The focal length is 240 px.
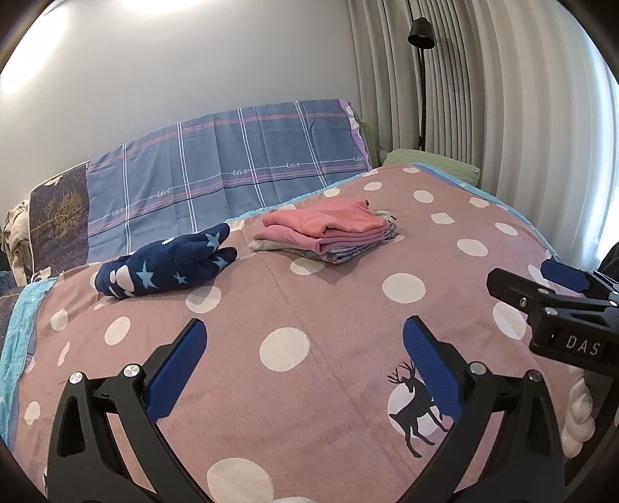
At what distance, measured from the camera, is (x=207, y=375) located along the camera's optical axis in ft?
0.879

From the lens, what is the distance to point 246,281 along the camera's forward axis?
437 mm

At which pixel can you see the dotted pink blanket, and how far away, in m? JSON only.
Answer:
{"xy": [328, 317], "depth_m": 0.342}

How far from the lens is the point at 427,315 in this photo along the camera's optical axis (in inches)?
12.13

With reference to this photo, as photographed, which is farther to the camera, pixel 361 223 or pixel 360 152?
pixel 360 152

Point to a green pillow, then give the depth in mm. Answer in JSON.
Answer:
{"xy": [433, 162], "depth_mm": 934}

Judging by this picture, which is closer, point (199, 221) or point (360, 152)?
point (199, 221)

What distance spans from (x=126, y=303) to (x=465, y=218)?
866 millimetres

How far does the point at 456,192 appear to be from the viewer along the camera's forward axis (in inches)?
27.76

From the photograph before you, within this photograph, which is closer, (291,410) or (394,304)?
(291,410)

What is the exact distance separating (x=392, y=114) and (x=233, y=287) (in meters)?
1.387

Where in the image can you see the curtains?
[503, 96]

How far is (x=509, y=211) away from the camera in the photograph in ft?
1.871

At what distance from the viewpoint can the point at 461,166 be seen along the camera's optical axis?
2.718 feet

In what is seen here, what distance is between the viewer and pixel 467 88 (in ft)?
2.314

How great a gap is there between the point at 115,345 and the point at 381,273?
50.2 cm

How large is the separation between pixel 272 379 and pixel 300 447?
0.096m

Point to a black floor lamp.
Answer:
(421, 35)

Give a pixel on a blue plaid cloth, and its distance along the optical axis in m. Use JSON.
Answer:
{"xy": [232, 182], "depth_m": 0.971}

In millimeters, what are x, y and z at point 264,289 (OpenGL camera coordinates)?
(-75, -64, -411)

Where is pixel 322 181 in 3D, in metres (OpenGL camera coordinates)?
(0.075, 0.341, -1.106)

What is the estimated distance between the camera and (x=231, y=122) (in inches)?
39.02
